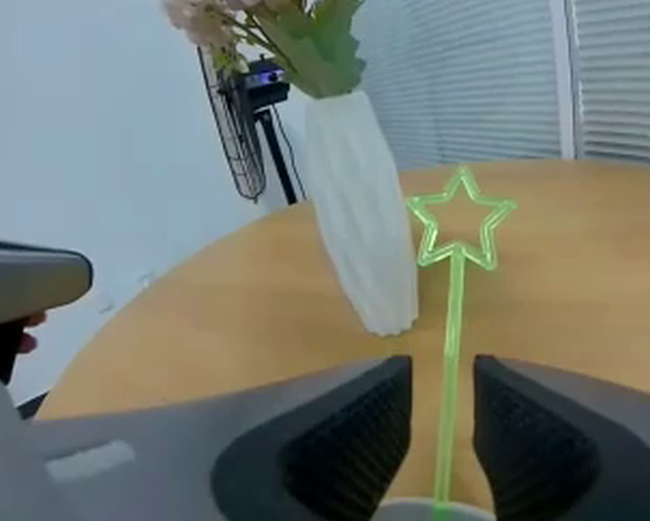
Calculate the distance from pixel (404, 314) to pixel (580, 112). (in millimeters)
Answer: 584 mm
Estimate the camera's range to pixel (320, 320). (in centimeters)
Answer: 37.0 cm
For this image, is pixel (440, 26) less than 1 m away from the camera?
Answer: yes
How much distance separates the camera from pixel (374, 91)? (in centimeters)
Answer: 113.4 cm
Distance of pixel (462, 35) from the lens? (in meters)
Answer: 0.645 m
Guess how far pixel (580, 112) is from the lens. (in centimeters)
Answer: 46.9 cm
